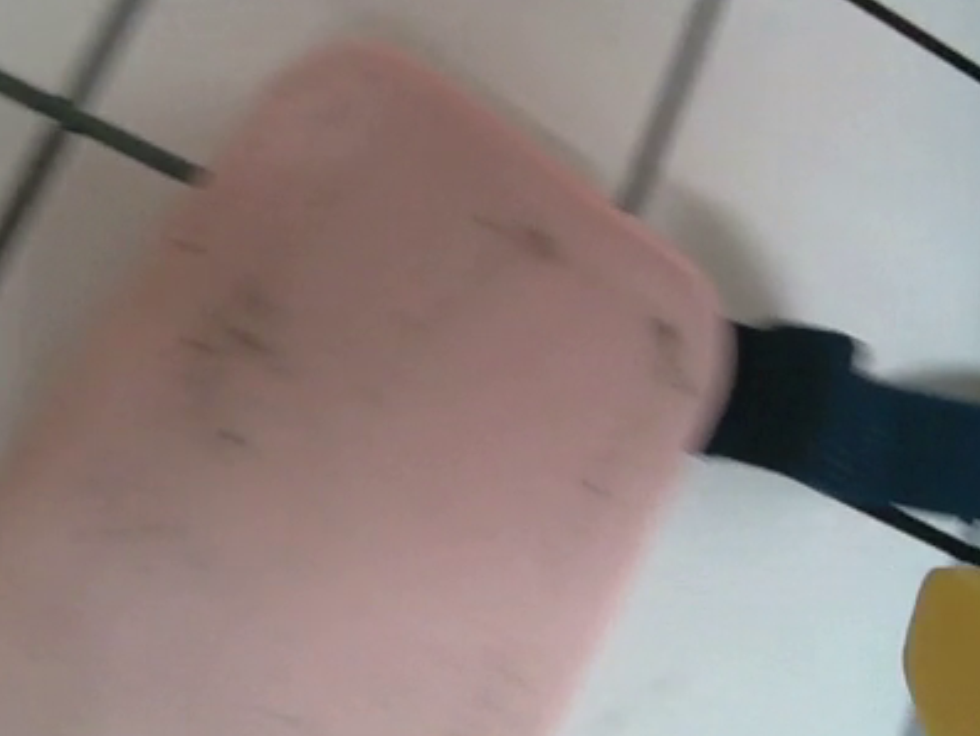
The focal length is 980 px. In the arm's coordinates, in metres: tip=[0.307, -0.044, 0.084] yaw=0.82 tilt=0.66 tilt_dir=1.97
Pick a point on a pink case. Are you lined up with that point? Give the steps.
Pink case: pixel (349, 470)
Going straight down, the gripper lands at: (325, 537)
Offset right in the image ≈ 0.003 m
Offset up in the image ≈ 0.010 m
Image right, in the arm's axes = (cos(yaw), sin(yaw)) = (cos(0.82), sin(0.82)) = (0.682, 0.731)
Image up, in the arm's axes = (-sin(yaw), cos(yaw)) = (-0.731, 0.682)
Move = offset right × image right + offset up × image up = 0.003 × (0.682, 0.731) + 0.010 × (-0.731, 0.682) = (-0.005, 0.009) m
New position = tip + move = (0.307, -0.044) + (-0.005, 0.009) = (0.302, -0.035) m
Length of the move = √((-0.005)² + 0.009²) = 0.010 m
Lined up (within 0.02 m)? 0.010 < 0.02, so yes
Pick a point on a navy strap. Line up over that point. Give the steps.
Navy strap: pixel (867, 435)
Going straight down, the gripper lands at: (325, 537)
Offset right in the image ≈ 0.112 m
Offset up in the image ≈ 0.012 m
Image right, in the arm's axes = (cos(yaw), sin(yaw)) = (cos(0.82), sin(0.82)) = (0.682, 0.731)
Image up, in the arm's axes = (-sin(yaw), cos(yaw)) = (-0.731, 0.682)
Move = offset right × image right + offset up × image up = 0.112 × (0.682, 0.731) + 0.012 × (-0.731, 0.682) = (0.068, 0.090) m
New position = tip + move = (0.307, -0.044) + (0.068, 0.090) = (0.375, 0.046) m
Length of the move = √(0.068² + 0.090²) = 0.113 m
Already lined up (within 0.02 m)? 0.113 ≥ 0.02, so no
